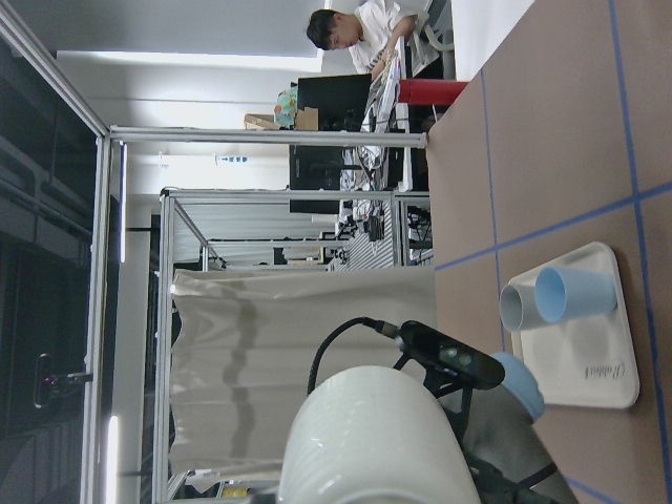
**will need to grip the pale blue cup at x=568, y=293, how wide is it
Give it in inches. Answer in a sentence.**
The width across the pale blue cup at x=568, y=293 works out to 2.6 inches.

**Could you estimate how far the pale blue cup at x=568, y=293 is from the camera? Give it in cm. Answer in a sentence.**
The camera sees the pale blue cup at x=568, y=293 at a depth of 63.3 centimeters.

